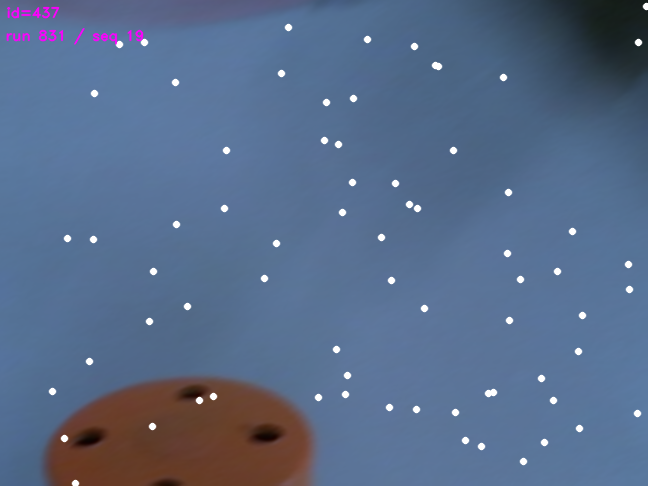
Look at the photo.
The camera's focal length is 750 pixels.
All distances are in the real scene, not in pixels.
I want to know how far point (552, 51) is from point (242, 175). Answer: 12.5 centimetres
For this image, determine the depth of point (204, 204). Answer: 28.3 centimetres
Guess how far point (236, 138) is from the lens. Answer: 28.0 centimetres
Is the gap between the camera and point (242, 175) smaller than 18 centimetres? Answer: no
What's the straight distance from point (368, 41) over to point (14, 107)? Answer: 12.8 centimetres
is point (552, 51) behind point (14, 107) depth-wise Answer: yes
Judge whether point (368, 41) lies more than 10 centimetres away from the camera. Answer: yes
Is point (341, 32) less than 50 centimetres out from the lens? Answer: yes
